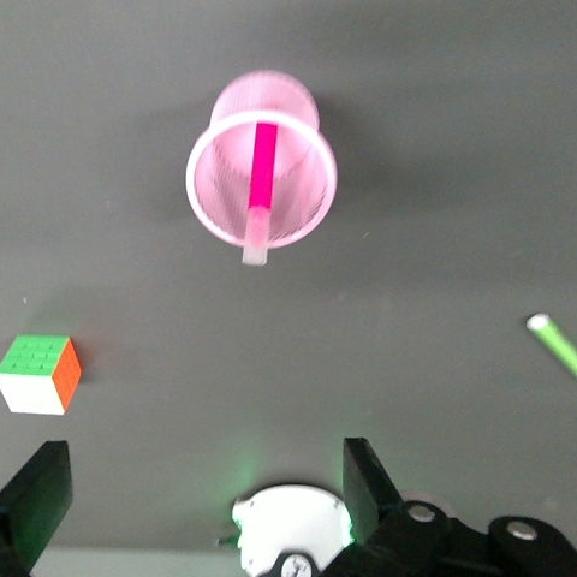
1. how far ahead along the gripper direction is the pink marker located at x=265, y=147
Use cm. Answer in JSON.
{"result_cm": 15.4}
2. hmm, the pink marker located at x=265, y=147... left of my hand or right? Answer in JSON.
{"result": "right"}
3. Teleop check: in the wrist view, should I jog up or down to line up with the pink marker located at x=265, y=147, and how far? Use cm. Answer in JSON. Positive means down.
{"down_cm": -14.5}
